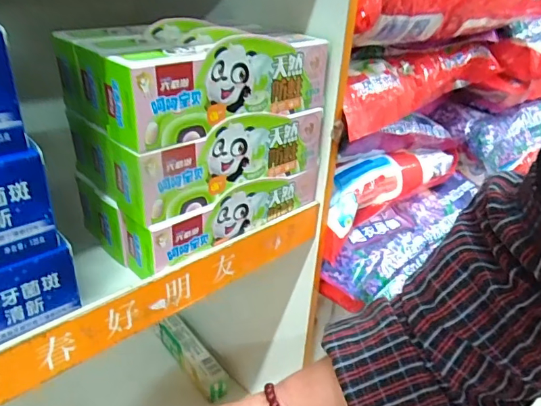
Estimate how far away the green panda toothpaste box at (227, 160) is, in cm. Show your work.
Opposite edges: (111, 184), (319, 151)
Real size ≈ 15.0 cm
Size in pixels = √((319 - 111)² + (184 - 151)²) = 211 px
Focal length ≈ 460 px
Distance from the camera = focal length · real size / size in pixels = 460 · 15.0 / 211 = 32.7 cm
